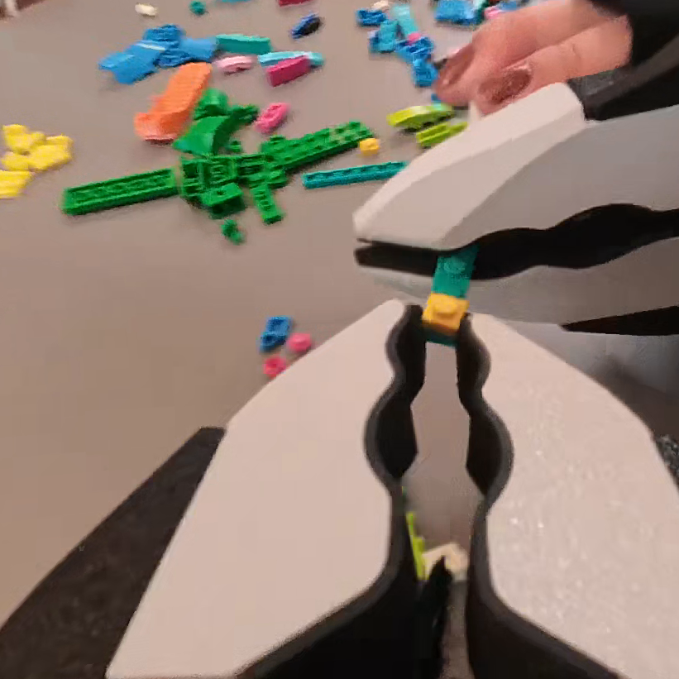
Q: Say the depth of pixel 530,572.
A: 7.1 cm
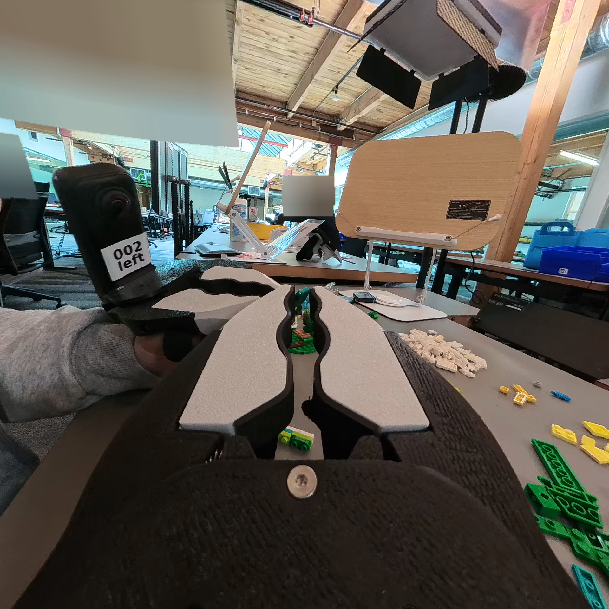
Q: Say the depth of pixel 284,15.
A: 270.5 cm
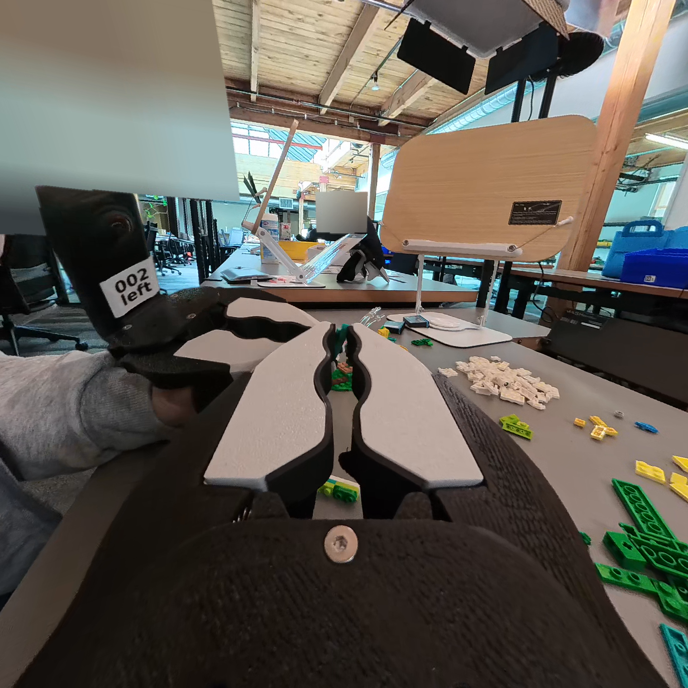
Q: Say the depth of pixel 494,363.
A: 41.8 cm
